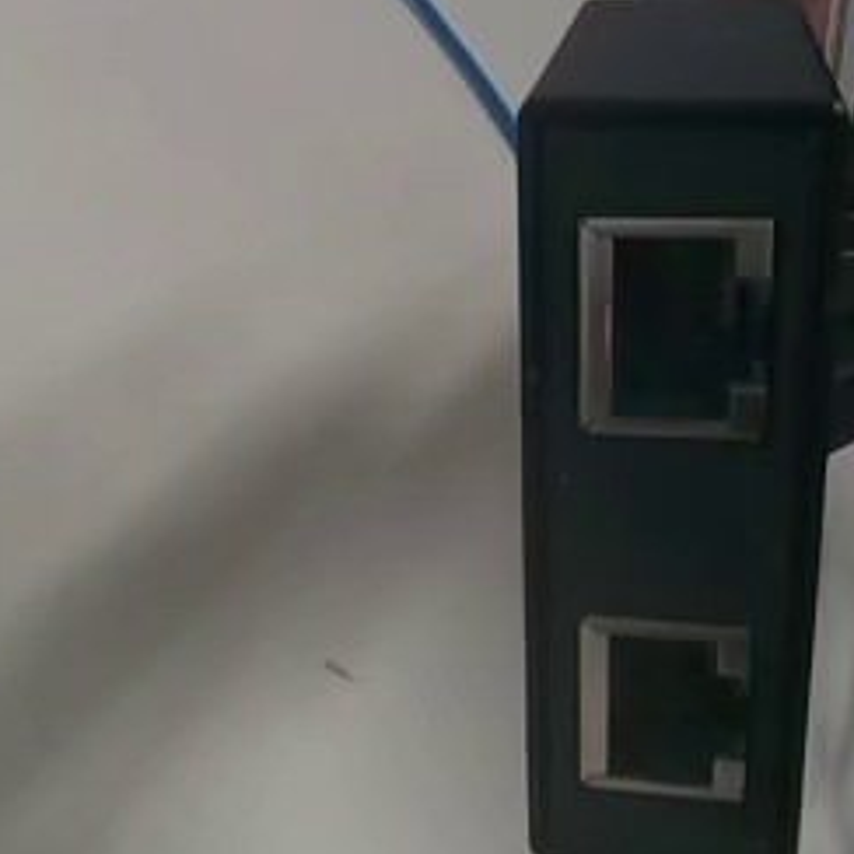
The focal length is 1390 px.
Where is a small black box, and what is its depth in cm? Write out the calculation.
Position in the image: (684, 117)
Edges: (528, 427), (828, 443)
Span in the image = sqrt((828 - 528)**2 + (443 - 427)**2) = 300 px
True span ~ 2.2 cm
Distance from the camera = focal length * true span / span in the image = 1390 * 2.2 / 300 = 10.2 cm
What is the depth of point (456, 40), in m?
0.483
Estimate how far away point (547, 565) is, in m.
0.107
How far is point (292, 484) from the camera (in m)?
0.275
